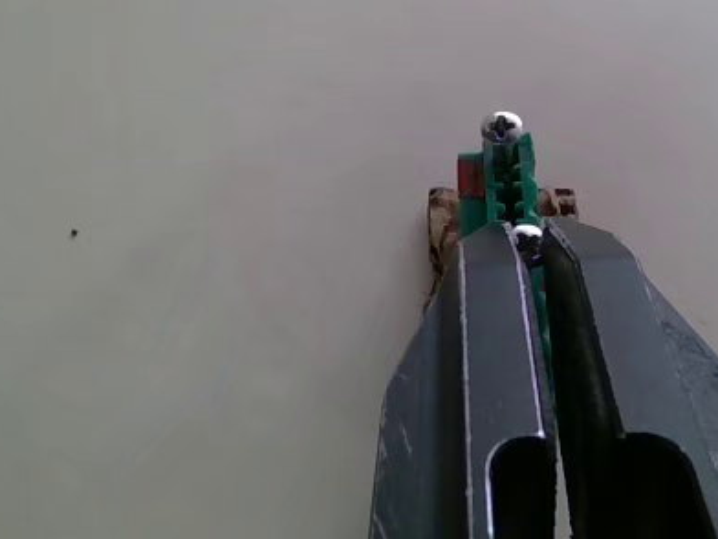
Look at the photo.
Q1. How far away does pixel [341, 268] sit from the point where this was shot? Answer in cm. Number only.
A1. 11.8

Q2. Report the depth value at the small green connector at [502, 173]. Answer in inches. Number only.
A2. 4.1

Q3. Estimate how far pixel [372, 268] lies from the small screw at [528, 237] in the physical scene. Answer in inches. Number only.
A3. 1.2

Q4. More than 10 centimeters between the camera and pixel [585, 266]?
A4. No

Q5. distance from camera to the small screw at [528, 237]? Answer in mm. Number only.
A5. 93

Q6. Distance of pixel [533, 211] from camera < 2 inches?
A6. No

